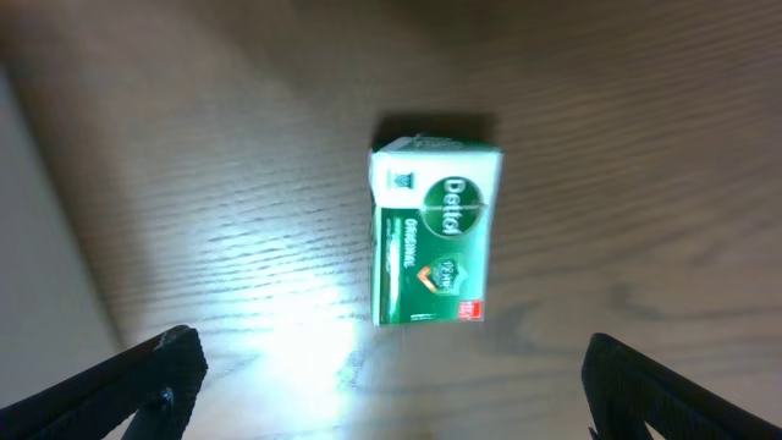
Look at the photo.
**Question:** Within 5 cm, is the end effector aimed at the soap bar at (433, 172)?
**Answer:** Yes

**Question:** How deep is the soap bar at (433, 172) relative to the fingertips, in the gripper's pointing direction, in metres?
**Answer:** 0.091 m

